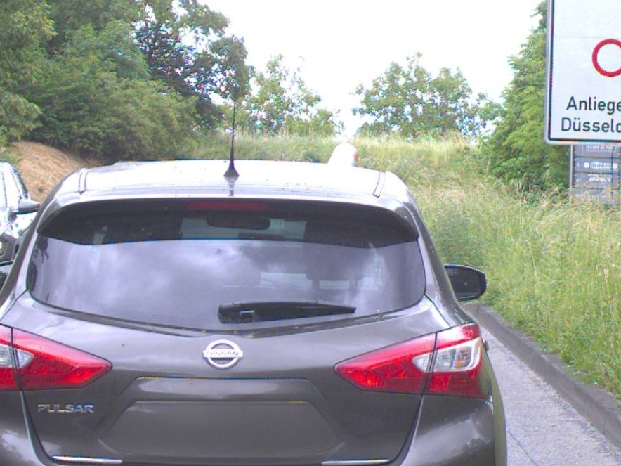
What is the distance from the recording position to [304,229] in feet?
24.1

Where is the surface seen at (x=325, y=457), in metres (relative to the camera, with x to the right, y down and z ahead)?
(0.04, 0.64, 6.91)

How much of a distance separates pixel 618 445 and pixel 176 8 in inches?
2656

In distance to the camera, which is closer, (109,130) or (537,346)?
(537,346)

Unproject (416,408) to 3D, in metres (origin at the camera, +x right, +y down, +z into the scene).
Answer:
(0.31, 0.51, 7.06)

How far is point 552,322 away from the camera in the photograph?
1936 centimetres

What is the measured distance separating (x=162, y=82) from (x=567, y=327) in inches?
2177

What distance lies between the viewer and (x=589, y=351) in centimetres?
1682

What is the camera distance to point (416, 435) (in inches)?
275

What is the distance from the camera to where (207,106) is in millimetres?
75444

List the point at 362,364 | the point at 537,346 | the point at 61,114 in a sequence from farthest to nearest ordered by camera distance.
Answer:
the point at 61,114 → the point at 537,346 → the point at 362,364

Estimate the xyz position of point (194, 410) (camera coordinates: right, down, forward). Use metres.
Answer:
(-0.33, 0.51, 6.93)

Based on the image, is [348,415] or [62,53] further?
[62,53]

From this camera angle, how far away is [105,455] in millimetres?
7010

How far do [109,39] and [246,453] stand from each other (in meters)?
67.8

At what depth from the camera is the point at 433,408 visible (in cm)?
702

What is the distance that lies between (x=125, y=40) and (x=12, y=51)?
47.5 ft

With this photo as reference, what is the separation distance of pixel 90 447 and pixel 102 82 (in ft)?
214

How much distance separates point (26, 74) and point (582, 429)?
4615 cm

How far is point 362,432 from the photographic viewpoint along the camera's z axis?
7000 millimetres

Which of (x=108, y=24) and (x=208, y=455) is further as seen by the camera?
(x=108, y=24)

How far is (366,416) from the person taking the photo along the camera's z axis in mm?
7043

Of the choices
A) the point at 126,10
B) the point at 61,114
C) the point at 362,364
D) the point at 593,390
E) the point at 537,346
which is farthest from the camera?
the point at 126,10
